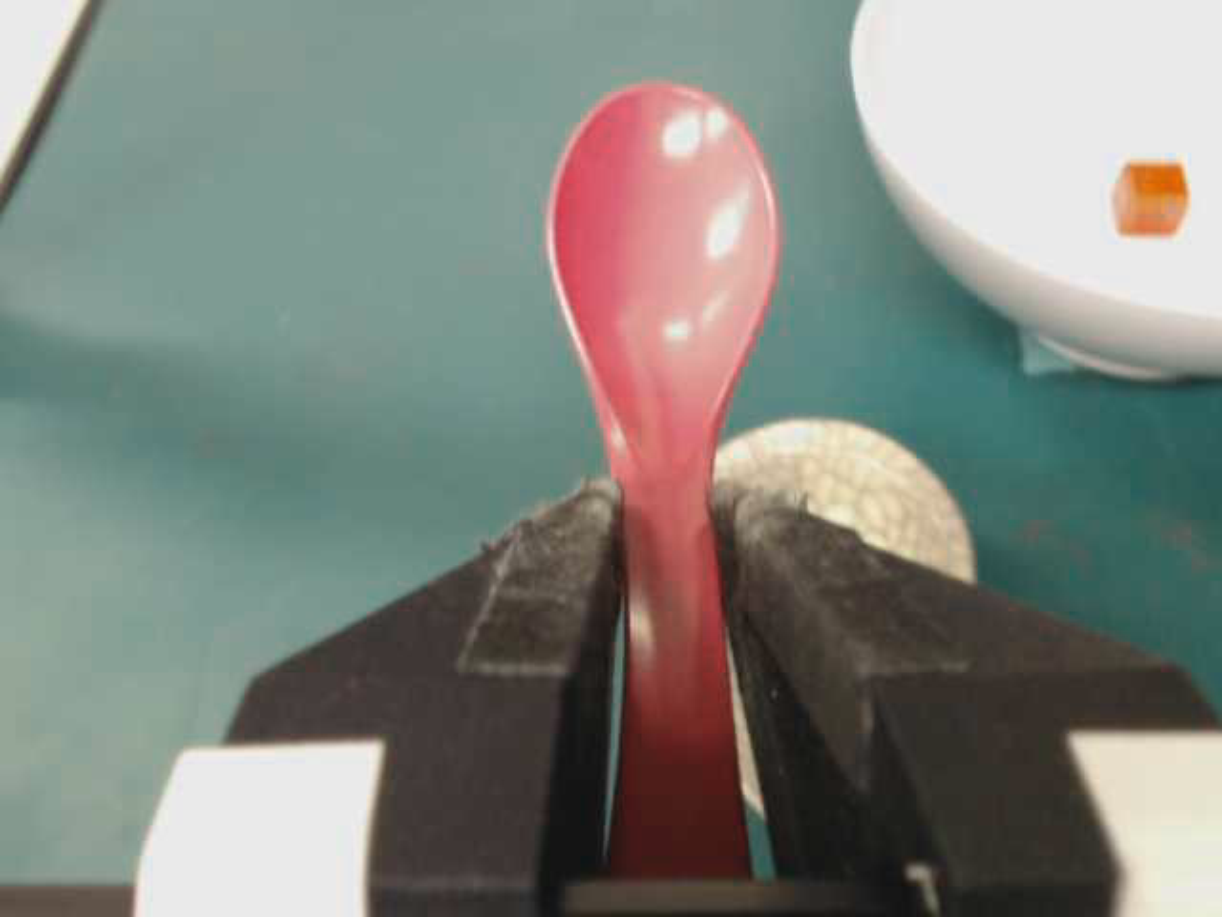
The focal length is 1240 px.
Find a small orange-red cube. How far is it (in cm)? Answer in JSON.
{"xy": [1152, 190], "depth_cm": 29.9}
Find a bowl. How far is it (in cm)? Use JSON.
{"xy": [1007, 109], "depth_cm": 32.3}
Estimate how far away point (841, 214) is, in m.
0.343
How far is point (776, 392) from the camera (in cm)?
30.8
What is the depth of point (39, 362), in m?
0.337
